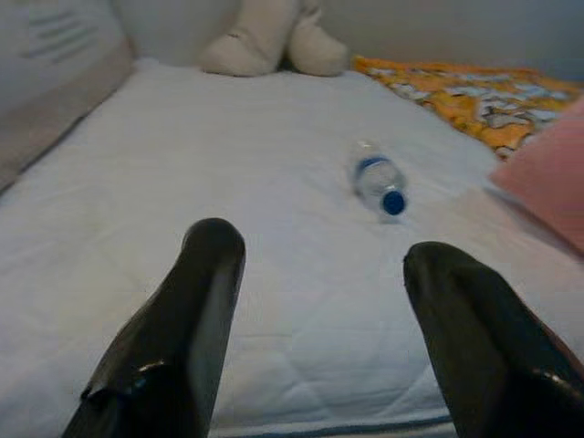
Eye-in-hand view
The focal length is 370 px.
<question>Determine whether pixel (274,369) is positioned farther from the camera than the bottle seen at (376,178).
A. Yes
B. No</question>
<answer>B</answer>
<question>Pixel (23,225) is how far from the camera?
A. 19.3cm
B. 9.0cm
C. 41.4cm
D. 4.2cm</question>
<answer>C</answer>
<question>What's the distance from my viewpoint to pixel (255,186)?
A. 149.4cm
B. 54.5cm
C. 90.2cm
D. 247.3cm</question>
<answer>B</answer>
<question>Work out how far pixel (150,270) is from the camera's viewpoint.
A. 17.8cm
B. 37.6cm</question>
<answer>B</answer>
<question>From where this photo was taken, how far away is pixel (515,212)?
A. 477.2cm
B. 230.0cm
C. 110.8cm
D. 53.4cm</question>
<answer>D</answer>
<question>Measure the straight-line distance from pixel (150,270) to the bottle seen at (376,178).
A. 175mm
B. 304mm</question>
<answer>B</answer>
